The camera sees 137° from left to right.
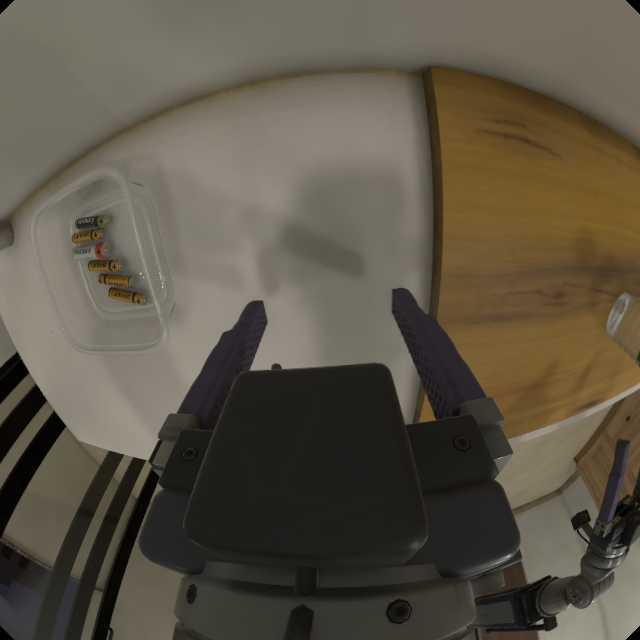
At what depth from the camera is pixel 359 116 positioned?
0.14 m

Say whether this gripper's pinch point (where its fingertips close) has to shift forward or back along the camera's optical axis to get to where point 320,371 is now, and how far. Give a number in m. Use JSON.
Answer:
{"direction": "back", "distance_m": 0.119}

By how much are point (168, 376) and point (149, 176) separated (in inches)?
7.83

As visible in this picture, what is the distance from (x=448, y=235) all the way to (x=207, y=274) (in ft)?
0.59

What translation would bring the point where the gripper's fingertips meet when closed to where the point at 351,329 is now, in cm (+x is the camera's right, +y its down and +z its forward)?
(2.1, 1.7, 4.8)

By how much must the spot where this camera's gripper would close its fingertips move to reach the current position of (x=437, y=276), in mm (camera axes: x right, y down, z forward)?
(80, -22, 10)

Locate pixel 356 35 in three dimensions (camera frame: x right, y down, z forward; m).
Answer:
(0.018, -0.140, 0.076)

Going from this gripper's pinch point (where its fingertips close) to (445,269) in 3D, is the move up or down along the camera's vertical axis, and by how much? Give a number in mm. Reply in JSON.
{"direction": "up", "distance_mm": 26}

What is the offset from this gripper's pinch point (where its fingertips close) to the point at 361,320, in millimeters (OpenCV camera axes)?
(28, 9, 44)

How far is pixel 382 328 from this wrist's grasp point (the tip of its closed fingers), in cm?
6.8

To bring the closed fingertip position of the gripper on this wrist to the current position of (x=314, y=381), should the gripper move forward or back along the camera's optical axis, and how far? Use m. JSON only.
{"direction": "back", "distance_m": 0.121}

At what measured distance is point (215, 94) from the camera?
0.13 meters

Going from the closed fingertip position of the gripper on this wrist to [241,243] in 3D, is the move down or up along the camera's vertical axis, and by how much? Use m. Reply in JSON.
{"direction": "up", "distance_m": 0.047}

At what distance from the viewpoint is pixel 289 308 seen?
20.8cm

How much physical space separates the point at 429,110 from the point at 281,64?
0.323ft

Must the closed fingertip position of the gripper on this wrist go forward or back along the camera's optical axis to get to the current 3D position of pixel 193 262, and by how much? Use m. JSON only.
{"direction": "forward", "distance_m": 0.022}

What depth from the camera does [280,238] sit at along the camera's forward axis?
0.18 metres

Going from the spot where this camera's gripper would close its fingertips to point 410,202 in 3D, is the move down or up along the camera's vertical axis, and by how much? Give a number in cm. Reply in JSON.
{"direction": "up", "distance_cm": 7.3}

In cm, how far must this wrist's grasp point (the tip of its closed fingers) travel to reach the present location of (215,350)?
7.7

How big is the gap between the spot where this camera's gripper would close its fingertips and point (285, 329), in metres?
0.06
